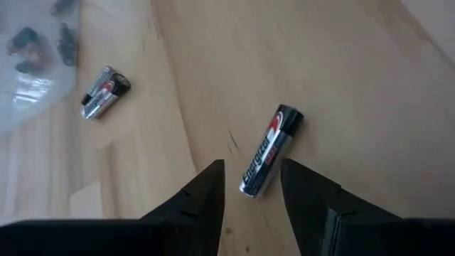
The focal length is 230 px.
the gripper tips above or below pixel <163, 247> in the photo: above
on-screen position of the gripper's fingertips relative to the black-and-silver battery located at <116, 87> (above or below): below
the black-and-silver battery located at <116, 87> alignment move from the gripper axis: 0.105m left and 0.023m up
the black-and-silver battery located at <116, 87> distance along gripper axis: 0.095m
